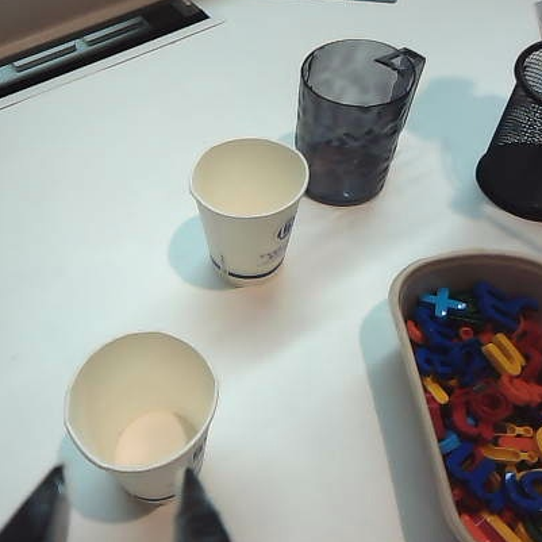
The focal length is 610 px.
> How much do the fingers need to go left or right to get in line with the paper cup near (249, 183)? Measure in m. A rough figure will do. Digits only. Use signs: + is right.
+0.05
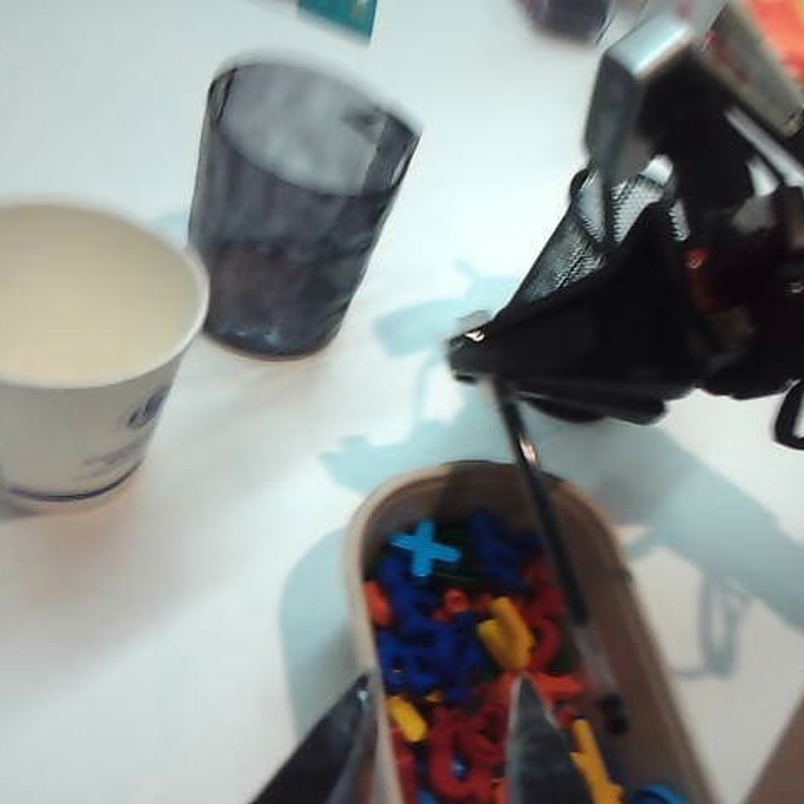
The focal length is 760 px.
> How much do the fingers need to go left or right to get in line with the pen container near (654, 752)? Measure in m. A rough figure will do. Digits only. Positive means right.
+0.06
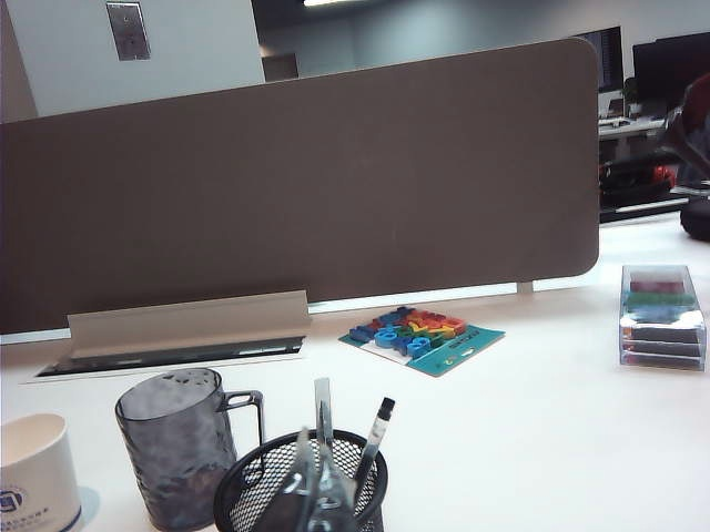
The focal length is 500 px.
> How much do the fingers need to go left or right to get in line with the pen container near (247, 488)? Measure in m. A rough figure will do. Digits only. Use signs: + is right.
-0.06
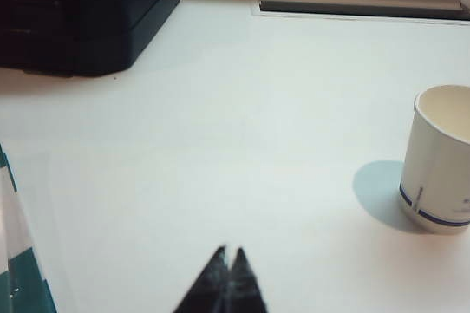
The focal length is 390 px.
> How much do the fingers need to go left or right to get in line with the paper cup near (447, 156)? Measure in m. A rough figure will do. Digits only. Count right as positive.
+0.12
